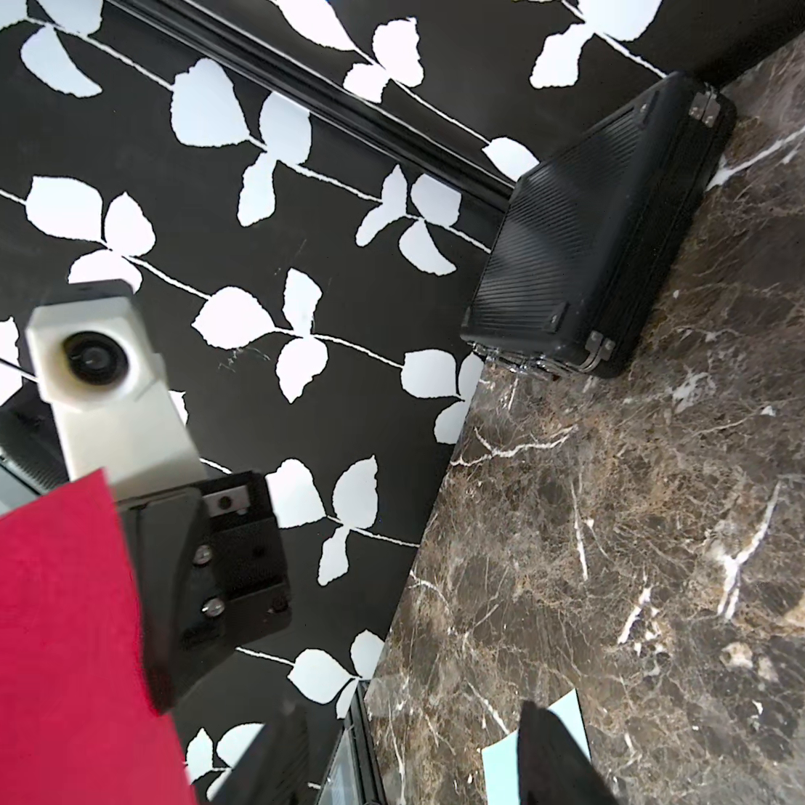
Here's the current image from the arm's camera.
EE vertical move in image to aim at the light blue paper at (501, 755)	Down
gripper-frame in-plane end effector move to the black case at (603, 207)	Right: 6 in, up: 3 in
jaw tips to the black case at (603, 207) forward along the gripper's axis	14 in
the light blue paper at (501, 755) lateral position vs fingertips	Right: 3 in
